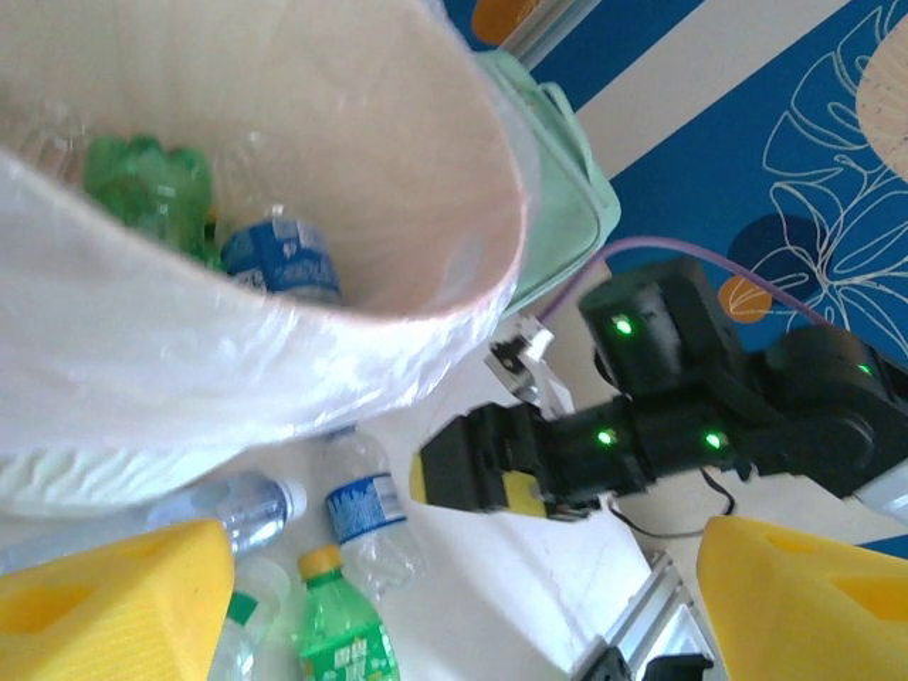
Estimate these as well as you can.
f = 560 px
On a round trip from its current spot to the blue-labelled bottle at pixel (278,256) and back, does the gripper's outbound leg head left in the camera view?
Yes.
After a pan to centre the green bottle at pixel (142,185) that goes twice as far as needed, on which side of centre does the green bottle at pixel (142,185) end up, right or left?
Right.
